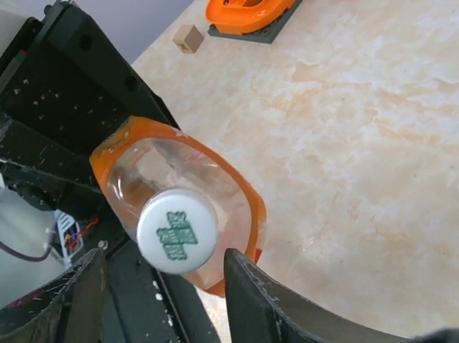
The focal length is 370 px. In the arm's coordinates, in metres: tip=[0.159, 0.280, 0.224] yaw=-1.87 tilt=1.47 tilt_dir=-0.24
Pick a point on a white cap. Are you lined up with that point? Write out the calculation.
White cap: at (178, 233)
Going straight down, the gripper lands at: (165, 256)
Offset right in the picture ≈ 0.017 m
Offset up in the picture ≈ -0.001 m
Picture right, in the arm's axes = (cos(yaw), sin(yaw)) = (cos(-1.87), sin(-1.87)) = (-0.295, -0.956)
Picture up, in the arm's axes = (-sin(yaw), cos(yaw)) = (0.956, -0.295)
Move = offset right × picture right + offset up × picture up = 0.017 × (-0.295, -0.956) + (-0.001) × (0.956, -0.295) = (-0.006, -0.016) m
Goal = tip + move = (0.159, 0.280) + (-0.006, -0.016) = (0.153, 0.264) m
Distance to move = √((-0.006)² + (-0.016)²) = 0.017 m
Lined up (within 0.02 m)? 0.017 < 0.02, so yes
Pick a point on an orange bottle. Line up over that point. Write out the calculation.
Orange bottle: at (188, 207)
Going straight down, the gripper lands at: (165, 256)
Offset right in the picture ≈ 0.022 m
Offset up in the picture ≈ 0.007 m
Picture right, in the arm's axes = (cos(yaw), sin(yaw)) = (cos(-1.87), sin(-1.87)) = (-0.295, -0.956)
Picture up, in the arm's axes = (-sin(yaw), cos(yaw)) = (0.956, -0.295)
Move = offset right × picture right + offset up × picture up = 0.022 × (-0.295, -0.956) + 0.007 × (0.956, -0.295) = (0.000, -0.023) m
Goal = tip + move = (0.159, 0.280) + (0.000, -0.023) = (0.159, 0.257) m
Distance to move = √(0.000² + (-0.023)²) = 0.023 m
Lined up to begin with (within 0.02 m)? 0.023 ≥ 0.02, so no
